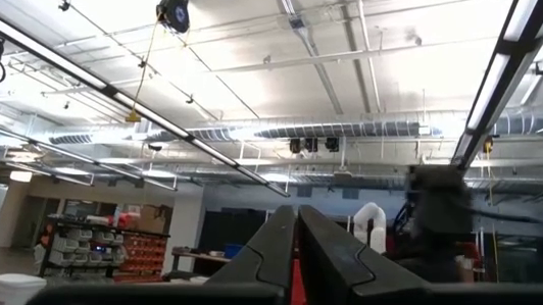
- pixel (17, 125) behind pixel (436, 16) (depth): 3.1 meters
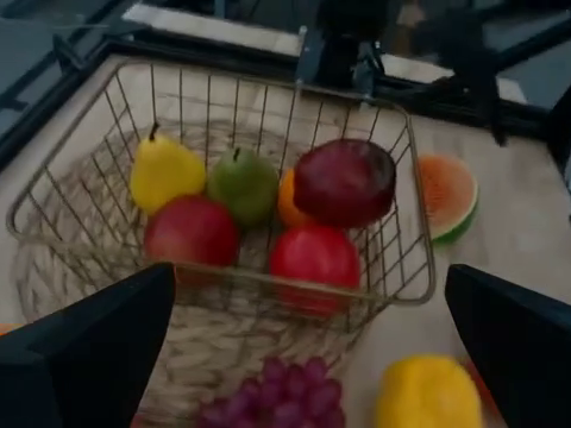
- pixel (167, 46) behind pixel (162, 283) (depth): 0.5 meters
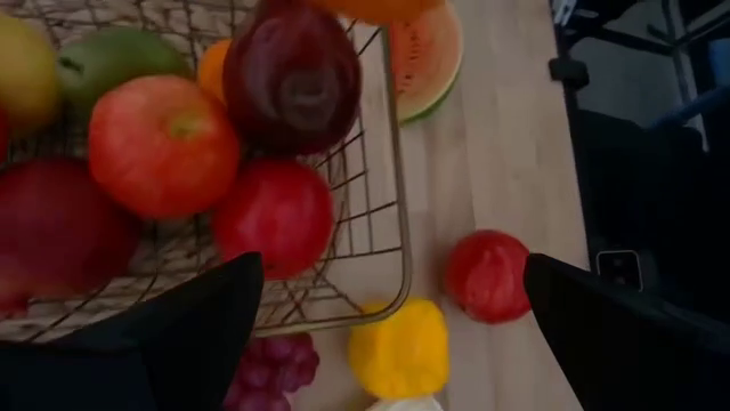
- pixel (640, 29) behind pixel (262, 128) (depth): 1.7 meters
